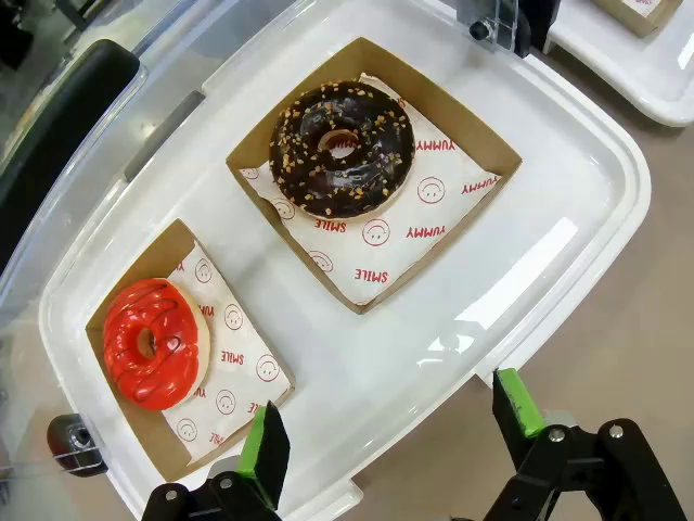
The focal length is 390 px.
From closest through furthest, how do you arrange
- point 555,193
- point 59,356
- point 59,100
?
1. point 59,100
2. point 555,193
3. point 59,356

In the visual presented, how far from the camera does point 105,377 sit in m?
0.255

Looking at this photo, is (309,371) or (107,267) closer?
(309,371)

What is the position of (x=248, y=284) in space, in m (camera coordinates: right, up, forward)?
(-0.066, -0.013, 0.264)

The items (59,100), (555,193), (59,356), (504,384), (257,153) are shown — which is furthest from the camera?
(59,356)

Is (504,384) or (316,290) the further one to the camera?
(316,290)

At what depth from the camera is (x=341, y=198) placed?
0.225 metres

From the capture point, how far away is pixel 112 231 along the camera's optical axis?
0.301 metres

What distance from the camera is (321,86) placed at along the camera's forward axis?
237mm

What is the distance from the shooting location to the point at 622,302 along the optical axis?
211mm

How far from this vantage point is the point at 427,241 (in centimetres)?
24.0

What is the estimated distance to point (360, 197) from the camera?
0.224m

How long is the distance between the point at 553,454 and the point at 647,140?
26.0 centimetres

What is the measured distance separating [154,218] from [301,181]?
146 mm

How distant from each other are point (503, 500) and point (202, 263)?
254 millimetres

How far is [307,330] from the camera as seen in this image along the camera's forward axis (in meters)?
0.250

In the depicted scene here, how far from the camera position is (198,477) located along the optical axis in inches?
9.93

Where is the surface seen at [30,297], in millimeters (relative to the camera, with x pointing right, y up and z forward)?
(-334, -34, 320)

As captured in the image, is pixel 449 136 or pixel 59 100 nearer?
pixel 59 100

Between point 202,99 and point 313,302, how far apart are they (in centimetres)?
19.1

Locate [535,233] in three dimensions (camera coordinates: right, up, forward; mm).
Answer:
(117, 19, 223)

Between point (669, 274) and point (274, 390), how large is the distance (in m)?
0.283

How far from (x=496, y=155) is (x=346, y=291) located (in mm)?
126
